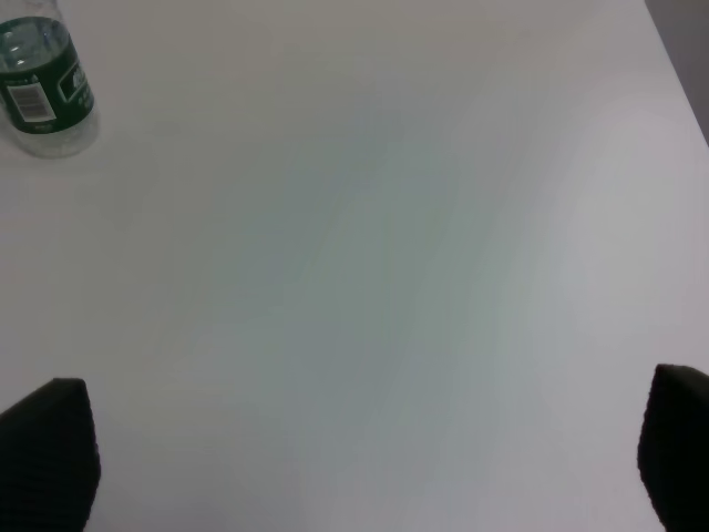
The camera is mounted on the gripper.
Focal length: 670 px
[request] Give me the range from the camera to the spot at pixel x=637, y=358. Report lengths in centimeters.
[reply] 37.7 centimeters
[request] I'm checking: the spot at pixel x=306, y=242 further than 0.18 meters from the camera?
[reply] yep
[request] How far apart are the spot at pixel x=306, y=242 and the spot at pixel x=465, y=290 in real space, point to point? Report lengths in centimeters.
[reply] 9.9 centimeters
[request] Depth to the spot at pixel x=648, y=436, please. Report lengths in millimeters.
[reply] 120 millimeters
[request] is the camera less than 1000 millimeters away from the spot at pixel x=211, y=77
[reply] yep
